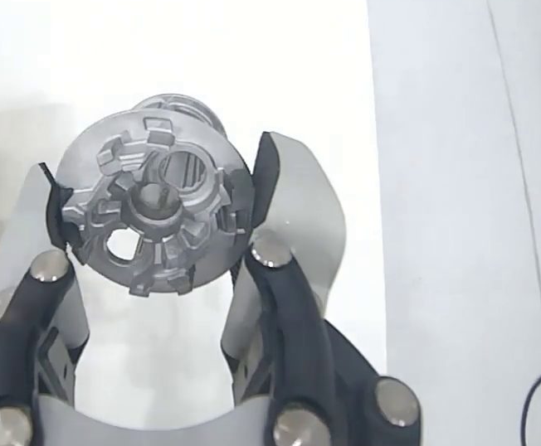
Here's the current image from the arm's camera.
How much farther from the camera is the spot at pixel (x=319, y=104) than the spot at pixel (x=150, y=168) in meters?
I'd say 0.251 m.

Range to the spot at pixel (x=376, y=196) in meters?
Estimated at 0.371 m.

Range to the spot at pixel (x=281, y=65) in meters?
Its depth is about 0.355 m.

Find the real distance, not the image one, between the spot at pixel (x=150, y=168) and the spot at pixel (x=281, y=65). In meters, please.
About 0.280 m apart.

